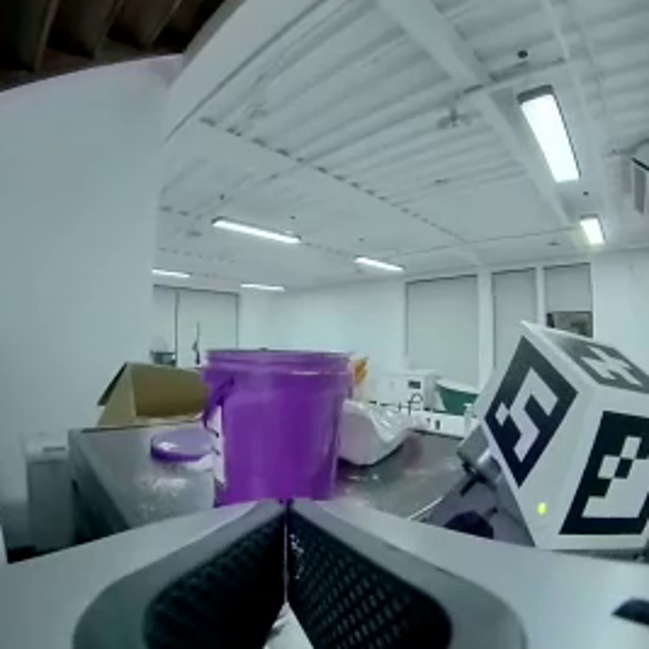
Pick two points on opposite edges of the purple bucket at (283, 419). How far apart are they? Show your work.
Actual span ≈ 11.8 cm
Edges: (222, 426), (339, 426)
Span in pixels = 339 - 222 = 117 px
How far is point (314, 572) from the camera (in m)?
0.09
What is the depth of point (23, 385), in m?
1.36
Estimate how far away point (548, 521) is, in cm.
10.5
